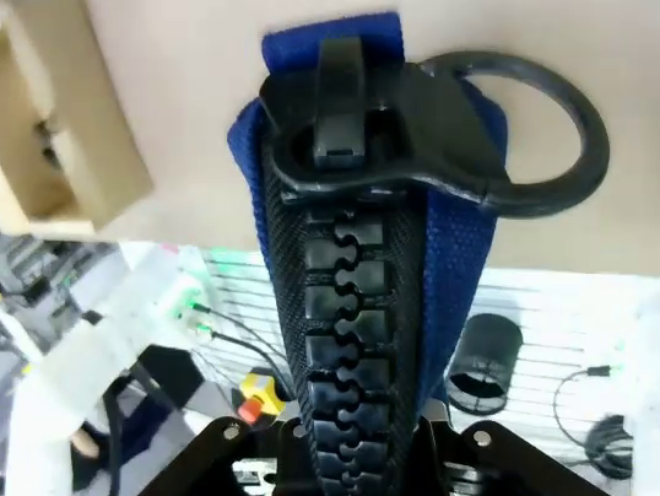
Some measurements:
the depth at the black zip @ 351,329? 7.1 cm
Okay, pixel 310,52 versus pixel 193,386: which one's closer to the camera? pixel 310,52
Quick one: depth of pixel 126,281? 72.4 cm
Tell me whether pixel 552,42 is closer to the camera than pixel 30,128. yes
